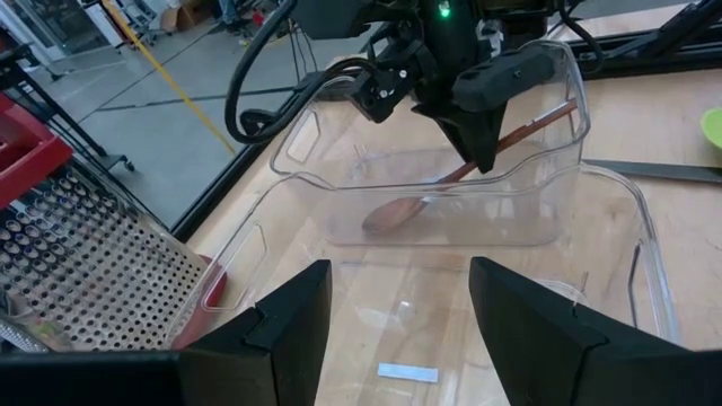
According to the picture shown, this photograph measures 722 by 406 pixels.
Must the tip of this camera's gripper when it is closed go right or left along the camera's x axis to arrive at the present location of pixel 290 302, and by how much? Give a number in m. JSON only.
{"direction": "left", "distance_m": 0.025}

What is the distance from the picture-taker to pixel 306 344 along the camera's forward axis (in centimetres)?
7.9

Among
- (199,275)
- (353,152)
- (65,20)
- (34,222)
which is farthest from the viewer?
(65,20)

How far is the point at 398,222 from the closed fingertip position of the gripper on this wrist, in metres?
0.228

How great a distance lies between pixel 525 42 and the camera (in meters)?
0.465

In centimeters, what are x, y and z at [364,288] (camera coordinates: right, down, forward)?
(0.1, 7.4, 33.5)

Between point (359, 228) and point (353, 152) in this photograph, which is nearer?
point (359, 228)

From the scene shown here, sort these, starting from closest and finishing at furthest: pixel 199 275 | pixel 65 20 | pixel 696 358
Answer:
pixel 696 358 → pixel 199 275 → pixel 65 20

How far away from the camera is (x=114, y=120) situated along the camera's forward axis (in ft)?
13.484

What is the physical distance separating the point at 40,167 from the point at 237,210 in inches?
9.81

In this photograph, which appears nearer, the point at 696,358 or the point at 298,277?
the point at 696,358

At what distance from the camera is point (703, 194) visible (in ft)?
0.976

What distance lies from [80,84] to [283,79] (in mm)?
3179

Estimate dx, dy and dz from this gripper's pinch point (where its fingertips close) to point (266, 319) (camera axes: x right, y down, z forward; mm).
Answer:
(-28, 2, -41)

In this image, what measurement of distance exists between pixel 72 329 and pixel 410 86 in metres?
0.306

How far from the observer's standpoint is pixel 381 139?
0.510 metres

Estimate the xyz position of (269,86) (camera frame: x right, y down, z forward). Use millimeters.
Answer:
(-840, -1071, 3232)

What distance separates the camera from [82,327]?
272mm

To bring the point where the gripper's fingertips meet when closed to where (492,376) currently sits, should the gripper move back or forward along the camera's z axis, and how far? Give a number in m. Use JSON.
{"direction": "forward", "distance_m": 0.140}

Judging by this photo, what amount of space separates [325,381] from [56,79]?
237.65 inches

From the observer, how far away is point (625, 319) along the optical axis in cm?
24.9

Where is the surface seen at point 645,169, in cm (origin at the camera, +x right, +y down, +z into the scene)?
(25.7, -3.4, 32.9)

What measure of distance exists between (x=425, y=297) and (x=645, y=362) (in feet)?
0.882

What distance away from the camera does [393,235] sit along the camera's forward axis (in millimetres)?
352

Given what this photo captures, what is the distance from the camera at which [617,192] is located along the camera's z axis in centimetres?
32.5

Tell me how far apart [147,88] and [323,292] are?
514.2 centimetres

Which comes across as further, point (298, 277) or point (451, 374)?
point (451, 374)
